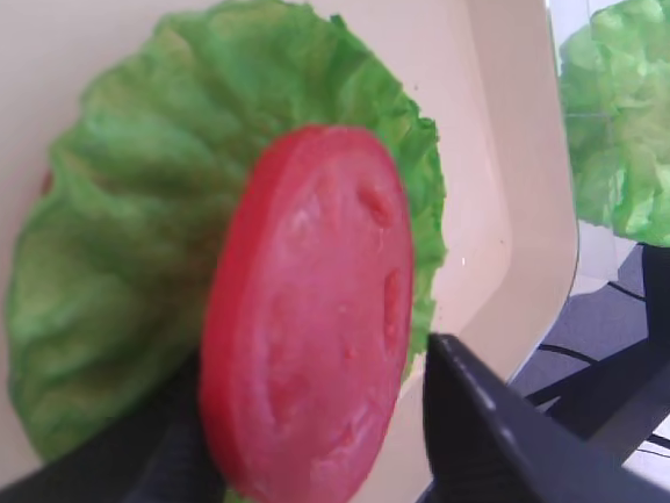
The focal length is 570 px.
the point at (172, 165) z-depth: 10.8 cm
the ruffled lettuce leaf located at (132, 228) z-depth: 10.5 cm
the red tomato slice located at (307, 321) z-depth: 9.2 cm
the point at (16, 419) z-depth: 12.0 cm
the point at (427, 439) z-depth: 11.9 cm
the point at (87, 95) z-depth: 9.5 cm
